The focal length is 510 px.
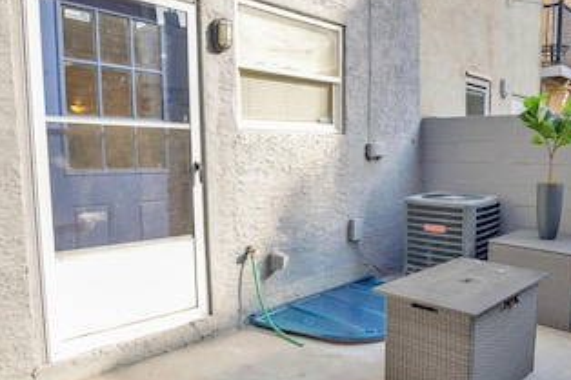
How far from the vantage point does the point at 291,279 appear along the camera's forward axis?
4.28 metres

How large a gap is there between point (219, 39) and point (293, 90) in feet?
2.89

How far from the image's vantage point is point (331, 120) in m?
4.59

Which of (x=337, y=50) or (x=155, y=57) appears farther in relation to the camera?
(x=337, y=50)

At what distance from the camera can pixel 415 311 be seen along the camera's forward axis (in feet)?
8.10

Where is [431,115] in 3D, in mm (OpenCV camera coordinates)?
(1705, -860, 5645)

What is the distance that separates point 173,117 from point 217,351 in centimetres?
157

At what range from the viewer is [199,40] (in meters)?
3.59

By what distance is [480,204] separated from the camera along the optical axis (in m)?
4.40

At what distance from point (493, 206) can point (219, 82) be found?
8.97 feet

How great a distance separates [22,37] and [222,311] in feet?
6.78

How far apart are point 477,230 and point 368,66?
185 centimetres

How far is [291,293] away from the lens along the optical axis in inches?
169

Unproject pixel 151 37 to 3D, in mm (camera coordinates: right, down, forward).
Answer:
(-784, -945, 3427)

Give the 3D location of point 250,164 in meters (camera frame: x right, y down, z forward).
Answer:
(-0.23, -0.18, 3.90)

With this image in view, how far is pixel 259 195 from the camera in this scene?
157 inches

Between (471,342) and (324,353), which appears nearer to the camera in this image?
(471,342)

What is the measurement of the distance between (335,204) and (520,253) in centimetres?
169

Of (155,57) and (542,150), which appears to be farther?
(542,150)

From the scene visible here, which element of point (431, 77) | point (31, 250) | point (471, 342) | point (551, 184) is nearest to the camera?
point (471, 342)

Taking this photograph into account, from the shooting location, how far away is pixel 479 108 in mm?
6721

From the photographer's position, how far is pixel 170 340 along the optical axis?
355cm

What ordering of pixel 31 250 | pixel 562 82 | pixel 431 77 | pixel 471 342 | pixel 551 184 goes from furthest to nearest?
1. pixel 562 82
2. pixel 431 77
3. pixel 551 184
4. pixel 31 250
5. pixel 471 342
